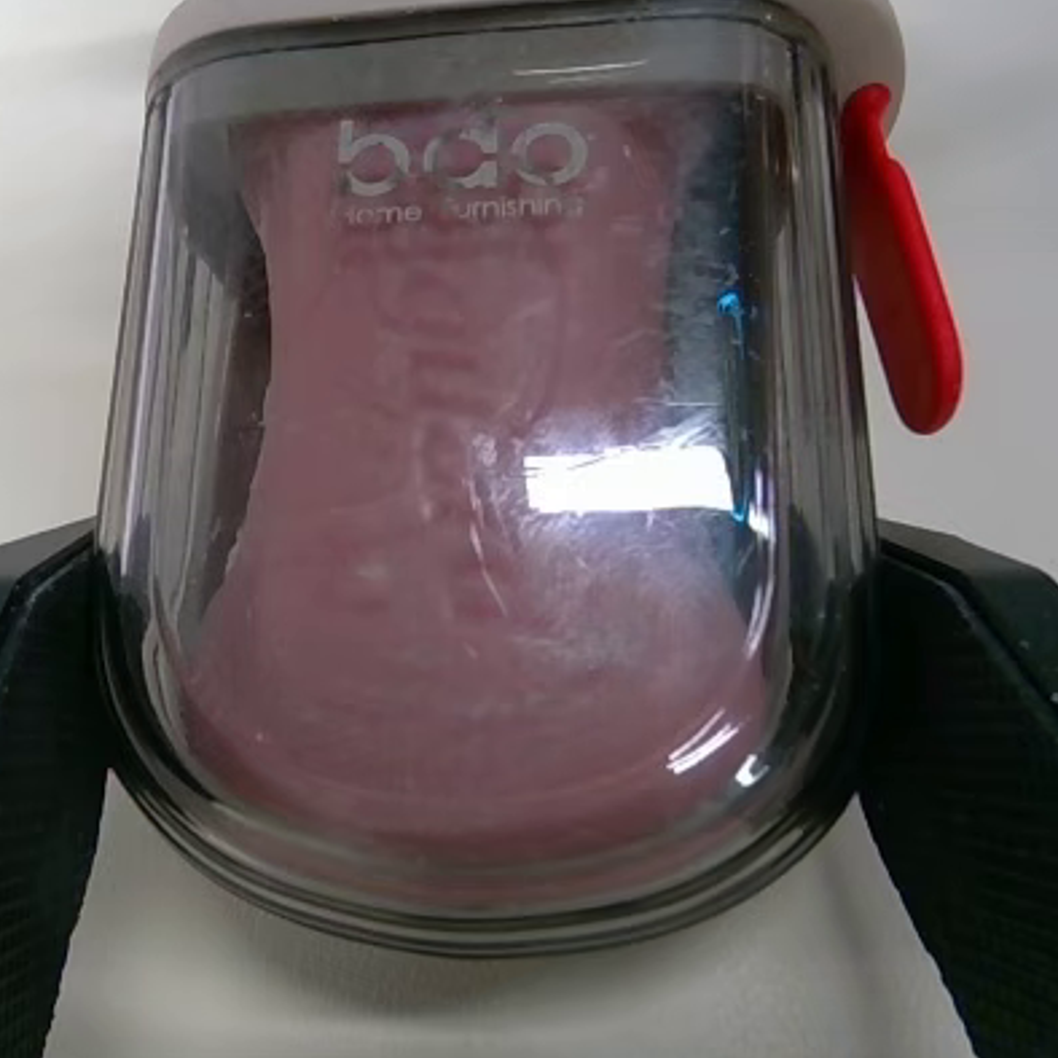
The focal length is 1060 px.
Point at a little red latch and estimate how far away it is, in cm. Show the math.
Position in the image: (900, 275)
Edges: (846, 102), (943, 426)
Size in the image = sqrt((943 - 846)^2 + (426 - 102)^2) = 338 px
Real size: about 3.2 cm
Depth = focal length * real size / size in the image = 1060 * 3.2 / 338 = 10.0 cm
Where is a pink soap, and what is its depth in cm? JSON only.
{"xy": [457, 541], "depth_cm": 8.1}
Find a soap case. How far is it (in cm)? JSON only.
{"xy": [484, 436], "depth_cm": 8.4}
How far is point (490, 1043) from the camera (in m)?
0.090
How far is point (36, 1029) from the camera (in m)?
0.075
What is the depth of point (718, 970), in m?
0.091
